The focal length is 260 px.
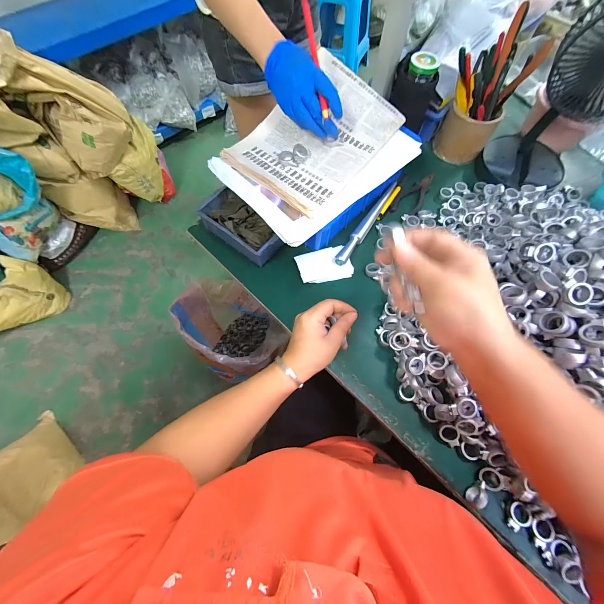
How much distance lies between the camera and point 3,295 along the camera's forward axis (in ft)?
3.44

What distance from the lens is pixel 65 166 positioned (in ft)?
3.54

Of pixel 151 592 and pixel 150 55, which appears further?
pixel 150 55

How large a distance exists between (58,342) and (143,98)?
131.8 cm

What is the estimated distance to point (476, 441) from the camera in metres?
0.35

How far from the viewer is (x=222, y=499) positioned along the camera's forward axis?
0.19 meters

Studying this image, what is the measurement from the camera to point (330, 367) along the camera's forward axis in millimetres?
403

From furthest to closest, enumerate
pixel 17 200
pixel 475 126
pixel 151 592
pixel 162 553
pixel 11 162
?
1. pixel 17 200
2. pixel 11 162
3. pixel 475 126
4. pixel 162 553
5. pixel 151 592

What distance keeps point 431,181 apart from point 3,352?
1703 mm

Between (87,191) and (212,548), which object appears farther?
(87,191)

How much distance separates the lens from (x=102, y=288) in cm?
127.9

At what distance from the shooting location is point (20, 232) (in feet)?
3.48

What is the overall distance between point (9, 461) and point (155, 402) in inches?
16.43

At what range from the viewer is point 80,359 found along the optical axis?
1.26m

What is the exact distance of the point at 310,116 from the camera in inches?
15.50

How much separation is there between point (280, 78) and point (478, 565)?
0.57m

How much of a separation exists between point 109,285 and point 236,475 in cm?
141.1

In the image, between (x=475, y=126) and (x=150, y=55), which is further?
(x=150, y=55)

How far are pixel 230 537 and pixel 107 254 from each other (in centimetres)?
146.1

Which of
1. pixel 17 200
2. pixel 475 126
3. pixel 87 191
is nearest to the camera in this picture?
pixel 475 126

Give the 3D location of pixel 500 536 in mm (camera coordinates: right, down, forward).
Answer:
(241, 285, 319)

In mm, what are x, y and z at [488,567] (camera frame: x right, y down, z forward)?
(125, 178, 176)

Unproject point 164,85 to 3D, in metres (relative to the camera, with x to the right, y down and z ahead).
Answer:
(-0.763, -1.204, 1.458)
